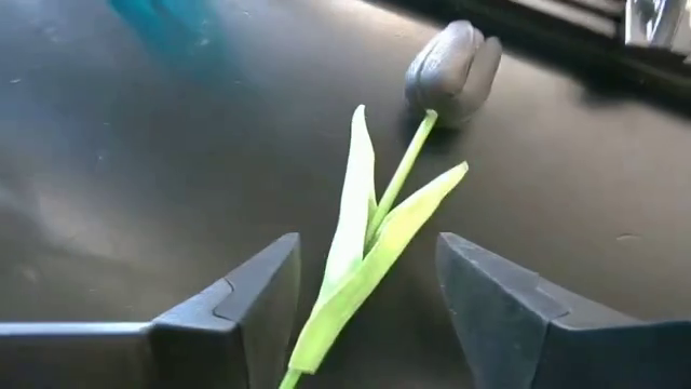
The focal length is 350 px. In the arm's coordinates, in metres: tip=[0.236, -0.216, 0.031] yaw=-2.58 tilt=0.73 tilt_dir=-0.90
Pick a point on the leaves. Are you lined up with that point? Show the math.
Leaves: at (362, 233)
Where the gripper would land if lowered straight down: (377, 264)
Offset right in the picture ≈ -0.005 m
Offset up in the picture ≈ 0.011 m
Picture right, in the arm's axes = (cos(yaw), sin(yaw)) = (cos(-2.58), sin(-2.58)) = (-0.846, -0.533)
Picture up, in the arm's axes = (-sin(yaw), cos(yaw)) = (0.533, -0.846)
Move = offset right · picture right + offset up · picture up = -0.005 · (-0.846, -0.533) + 0.011 · (0.533, -0.846) = (0.010, -0.007) m
Target = tip + move = (0.236, -0.216) + (0.010, -0.007) = (0.246, -0.223) m
Length of the move = √(0.010² + (-0.007)²) = 0.012 m
Lined up (within 0.02 m)? 0.012 < 0.02, so yes
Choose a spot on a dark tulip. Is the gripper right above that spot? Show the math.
Dark tulip: at (454, 59)
Where the gripper would land if lowered straight down: (377, 264)
Offset right in the picture ≈ 0.033 m
Offset up in the picture ≈ 0.076 m
Picture right, in the arm's axes = (cos(yaw), sin(yaw)) = (cos(-2.58), sin(-2.58)) = (-0.846, -0.533)
Picture up, in the arm's axes = (-sin(yaw), cos(yaw)) = (0.533, -0.846)
Move = offset right · picture right + offset up · picture up = 0.033 · (-0.846, -0.533) + 0.076 · (0.533, -0.846) = (0.013, -0.082) m
Target = tip + move = (0.236, -0.216) + (0.013, -0.082) = (0.249, -0.298) m
Length of the move = √(0.013² + (-0.082)²) = 0.083 m
Lined up (within 0.02 m)? 0.083 ≥ 0.02, so no
